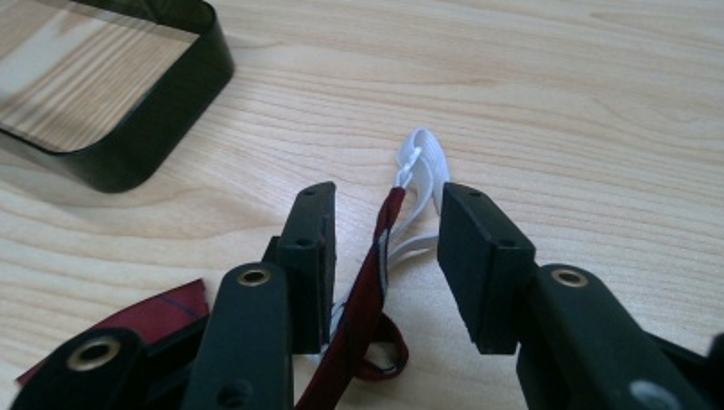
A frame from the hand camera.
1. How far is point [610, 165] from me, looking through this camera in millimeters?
I'd estimate 160 millimeters.
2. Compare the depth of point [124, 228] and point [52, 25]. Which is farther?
Point [52, 25] is further.
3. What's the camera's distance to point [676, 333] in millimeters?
It's 128 millimeters away.
